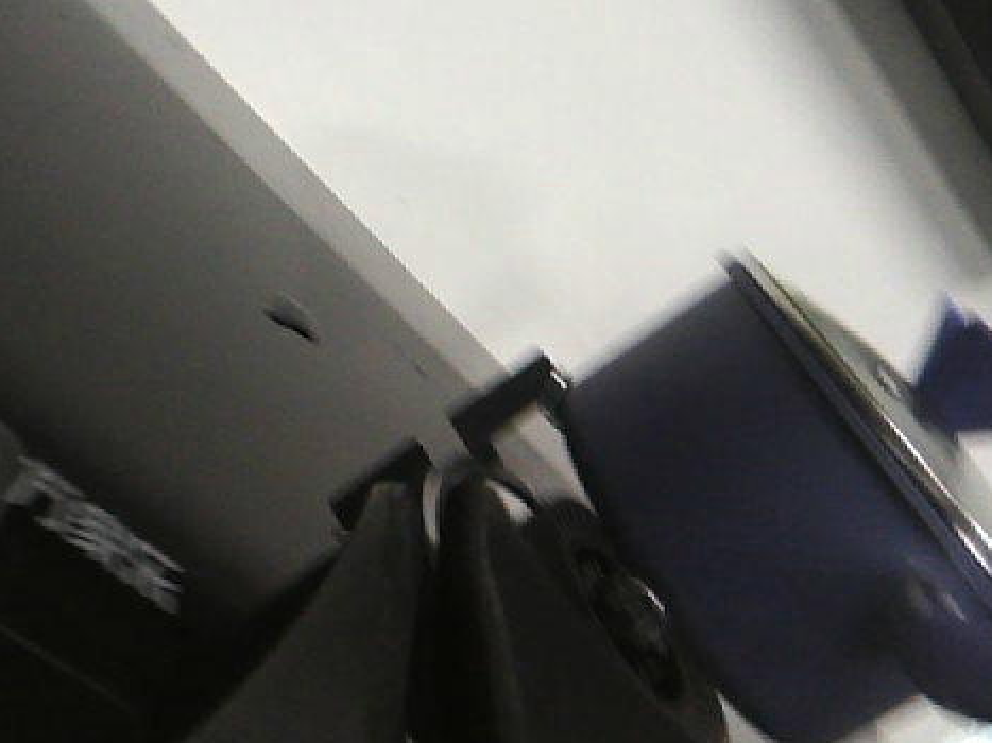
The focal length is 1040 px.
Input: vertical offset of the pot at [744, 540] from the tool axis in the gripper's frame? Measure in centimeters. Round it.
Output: Down by 11cm.
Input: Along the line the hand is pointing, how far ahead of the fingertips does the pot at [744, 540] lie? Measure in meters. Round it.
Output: 0.16m.
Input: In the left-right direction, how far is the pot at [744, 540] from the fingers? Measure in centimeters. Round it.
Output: Right by 9cm.
